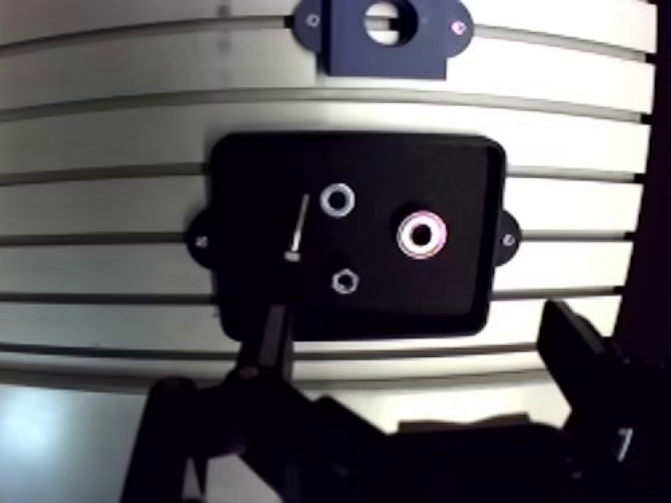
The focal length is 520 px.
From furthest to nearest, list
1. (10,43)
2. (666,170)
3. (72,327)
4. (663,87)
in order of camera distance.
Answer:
(666,170)
(663,87)
(72,327)
(10,43)

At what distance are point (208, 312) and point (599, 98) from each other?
0.34 metres

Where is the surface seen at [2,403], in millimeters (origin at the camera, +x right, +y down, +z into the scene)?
(-311, 142, 391)

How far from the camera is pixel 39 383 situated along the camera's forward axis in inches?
15.20

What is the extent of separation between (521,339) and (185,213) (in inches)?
11.28

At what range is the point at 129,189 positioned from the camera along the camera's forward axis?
346 millimetres

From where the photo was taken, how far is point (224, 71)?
1.060 ft

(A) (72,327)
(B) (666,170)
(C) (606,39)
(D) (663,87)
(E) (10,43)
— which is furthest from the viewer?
(B) (666,170)

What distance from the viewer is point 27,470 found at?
42.1 cm

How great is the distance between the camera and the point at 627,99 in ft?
1.12

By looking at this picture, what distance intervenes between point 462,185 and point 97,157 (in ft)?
0.86

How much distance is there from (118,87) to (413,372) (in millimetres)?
317

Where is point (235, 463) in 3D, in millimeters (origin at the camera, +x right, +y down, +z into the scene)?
(-90, 192, 431)

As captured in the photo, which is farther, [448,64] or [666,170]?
[666,170]

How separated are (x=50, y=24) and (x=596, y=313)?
49.3cm

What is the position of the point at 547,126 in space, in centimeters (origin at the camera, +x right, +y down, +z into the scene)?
(15.6, -9.2, 34.9)

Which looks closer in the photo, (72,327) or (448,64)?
(448,64)

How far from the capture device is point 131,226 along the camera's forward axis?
35.4cm

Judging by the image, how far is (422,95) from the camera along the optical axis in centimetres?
34.0

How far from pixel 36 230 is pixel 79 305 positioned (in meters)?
0.07

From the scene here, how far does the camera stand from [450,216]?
0.36 m

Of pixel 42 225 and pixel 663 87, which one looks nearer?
pixel 42 225

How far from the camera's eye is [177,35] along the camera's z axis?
1.024 feet
